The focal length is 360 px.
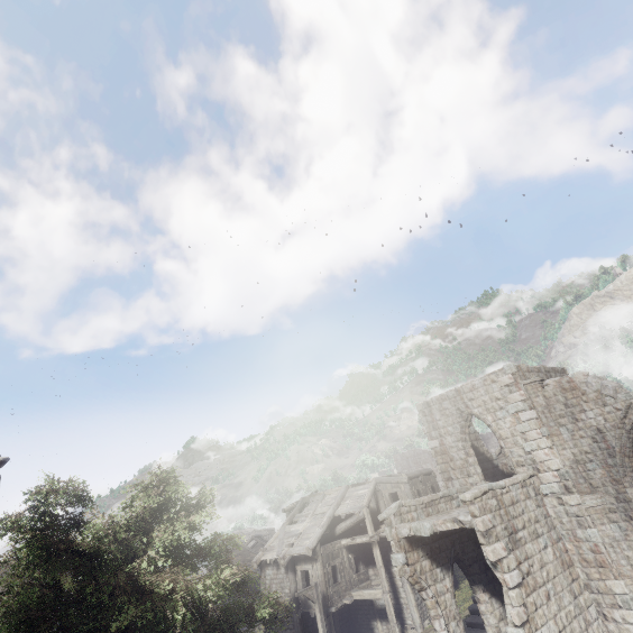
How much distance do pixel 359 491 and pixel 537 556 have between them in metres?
13.3

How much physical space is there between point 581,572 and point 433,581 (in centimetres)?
567

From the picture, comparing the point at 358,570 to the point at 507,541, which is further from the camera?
the point at 358,570

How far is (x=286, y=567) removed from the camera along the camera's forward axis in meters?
22.7

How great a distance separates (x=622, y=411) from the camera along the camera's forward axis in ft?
46.0

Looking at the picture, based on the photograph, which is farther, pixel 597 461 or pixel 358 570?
pixel 358 570

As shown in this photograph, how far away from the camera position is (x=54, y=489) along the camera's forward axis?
1201 centimetres

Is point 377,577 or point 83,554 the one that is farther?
point 377,577

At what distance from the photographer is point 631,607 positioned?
42.8 ft

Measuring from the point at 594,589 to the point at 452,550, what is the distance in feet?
16.1

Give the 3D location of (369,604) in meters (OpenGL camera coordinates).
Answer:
(3.40, -18.73, -23.62)

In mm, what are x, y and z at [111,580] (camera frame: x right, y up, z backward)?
(-5971, -7691, -10278)

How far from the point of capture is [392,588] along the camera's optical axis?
75.6ft

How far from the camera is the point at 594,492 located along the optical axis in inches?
574

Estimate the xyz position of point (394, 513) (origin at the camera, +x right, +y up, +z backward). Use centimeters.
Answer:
(310, -796, -1467)

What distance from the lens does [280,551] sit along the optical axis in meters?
23.0

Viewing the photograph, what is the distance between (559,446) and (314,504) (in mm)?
17732

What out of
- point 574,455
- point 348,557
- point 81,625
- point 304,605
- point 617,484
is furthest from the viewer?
point 348,557

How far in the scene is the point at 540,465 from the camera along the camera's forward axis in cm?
1577

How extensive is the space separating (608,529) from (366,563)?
15509mm

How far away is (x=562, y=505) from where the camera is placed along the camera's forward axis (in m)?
15.0

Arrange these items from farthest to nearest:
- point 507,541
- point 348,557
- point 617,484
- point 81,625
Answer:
1. point 348,557
2. point 617,484
3. point 507,541
4. point 81,625

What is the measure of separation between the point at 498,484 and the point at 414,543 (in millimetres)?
4076
